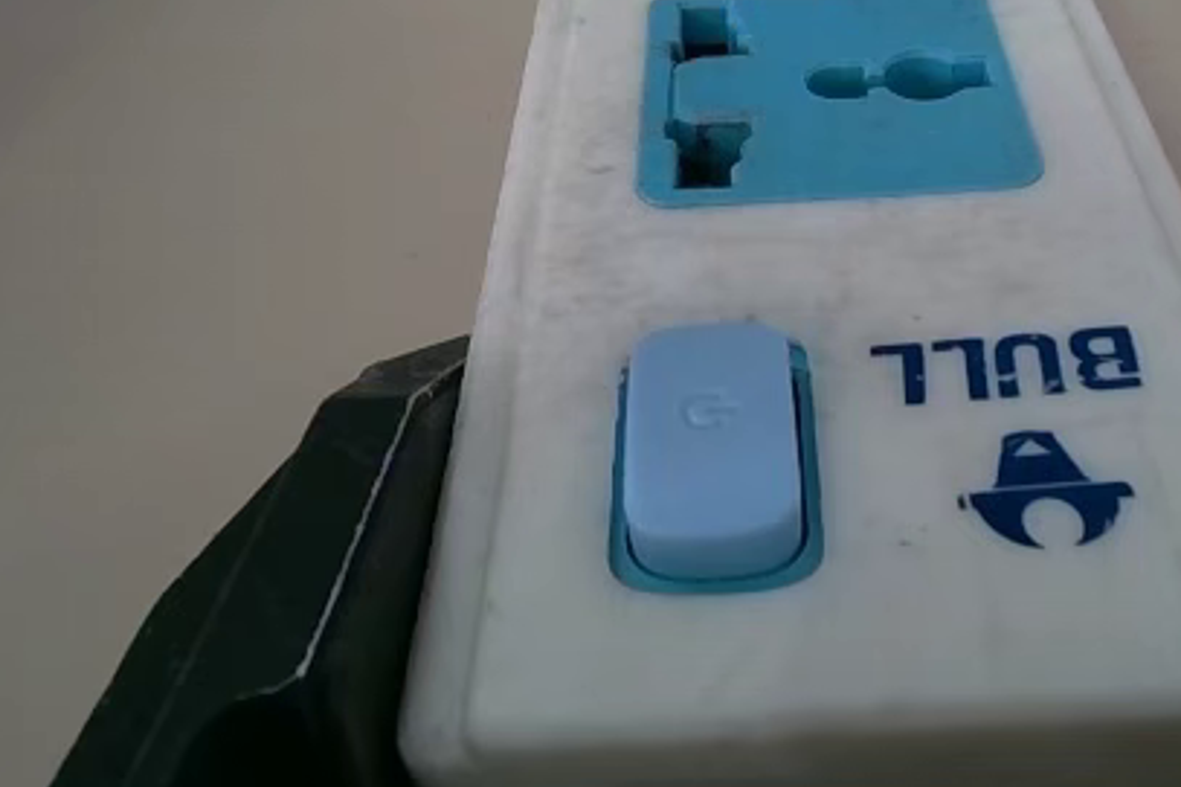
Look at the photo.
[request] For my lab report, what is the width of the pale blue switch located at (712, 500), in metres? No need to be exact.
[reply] 0.01 metres
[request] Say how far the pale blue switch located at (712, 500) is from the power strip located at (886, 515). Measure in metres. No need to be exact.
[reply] 0.01 metres
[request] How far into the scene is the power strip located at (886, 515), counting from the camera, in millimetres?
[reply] 69 millimetres
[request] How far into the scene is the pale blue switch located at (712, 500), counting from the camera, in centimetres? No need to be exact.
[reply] 7 centimetres
